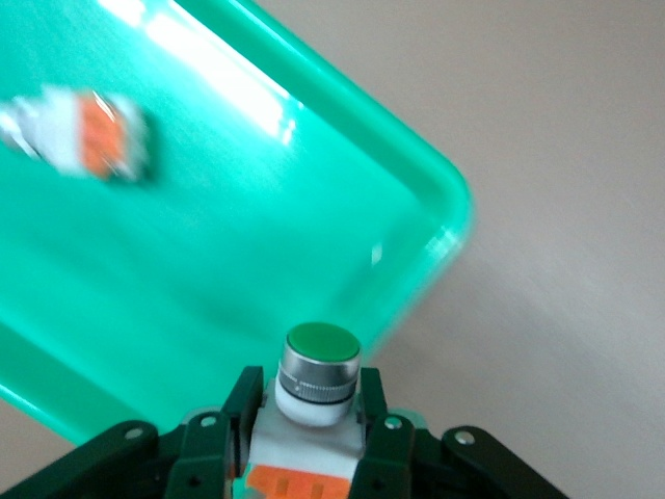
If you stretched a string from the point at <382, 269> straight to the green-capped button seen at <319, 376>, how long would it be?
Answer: 0.106 metres
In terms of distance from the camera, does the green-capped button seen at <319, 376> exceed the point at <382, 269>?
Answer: No
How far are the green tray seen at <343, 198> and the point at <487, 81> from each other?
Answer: 0.099 metres
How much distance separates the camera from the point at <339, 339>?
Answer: 0.142 metres
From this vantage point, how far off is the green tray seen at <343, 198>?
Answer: 0.225 metres
